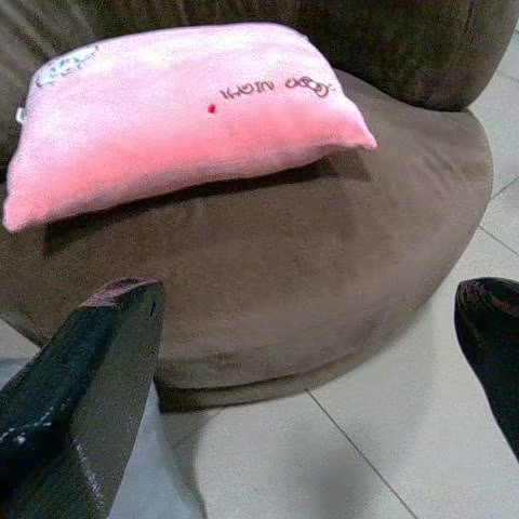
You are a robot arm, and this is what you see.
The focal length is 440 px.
[request] How big is the pillow along its longest side? Use inches.
[reply] Somewhere around 13.9 inches.
